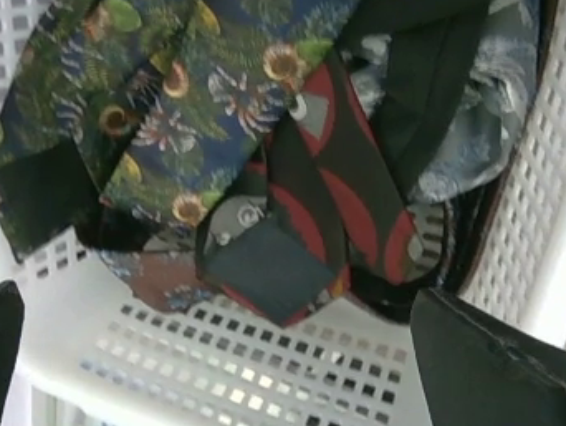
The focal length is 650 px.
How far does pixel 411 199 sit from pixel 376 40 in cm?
7.2

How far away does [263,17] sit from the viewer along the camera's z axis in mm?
256

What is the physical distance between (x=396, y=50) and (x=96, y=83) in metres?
0.14

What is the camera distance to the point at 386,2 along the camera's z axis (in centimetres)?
24.5

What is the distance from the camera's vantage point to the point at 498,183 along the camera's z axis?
0.27 metres

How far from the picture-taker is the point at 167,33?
0.957 feet

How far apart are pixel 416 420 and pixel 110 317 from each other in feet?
0.57

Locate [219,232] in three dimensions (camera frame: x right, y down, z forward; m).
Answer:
(-0.032, 0.010, 0.323)

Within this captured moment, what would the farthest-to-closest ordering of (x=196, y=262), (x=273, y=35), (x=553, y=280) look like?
(x=196, y=262) > (x=273, y=35) > (x=553, y=280)

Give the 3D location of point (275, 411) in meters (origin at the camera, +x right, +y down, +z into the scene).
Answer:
(-0.004, 0.101, 0.332)

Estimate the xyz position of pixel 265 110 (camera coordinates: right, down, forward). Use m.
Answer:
(-0.008, -0.045, 0.283)

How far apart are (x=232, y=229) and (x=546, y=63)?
0.515ft

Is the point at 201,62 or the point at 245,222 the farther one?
the point at 245,222

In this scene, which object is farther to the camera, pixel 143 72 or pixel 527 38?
pixel 143 72

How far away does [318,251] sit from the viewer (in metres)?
0.31

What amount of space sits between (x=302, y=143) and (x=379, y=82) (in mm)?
43

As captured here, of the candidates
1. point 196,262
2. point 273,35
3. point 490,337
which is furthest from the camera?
point 196,262

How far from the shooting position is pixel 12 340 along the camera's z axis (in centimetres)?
13.6

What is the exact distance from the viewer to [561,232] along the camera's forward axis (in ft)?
0.70

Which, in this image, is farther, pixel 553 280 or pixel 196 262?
pixel 196 262

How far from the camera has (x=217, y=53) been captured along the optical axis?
0.27 metres

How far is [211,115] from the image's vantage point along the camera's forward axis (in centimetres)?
29.1

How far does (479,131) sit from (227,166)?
0.368 ft
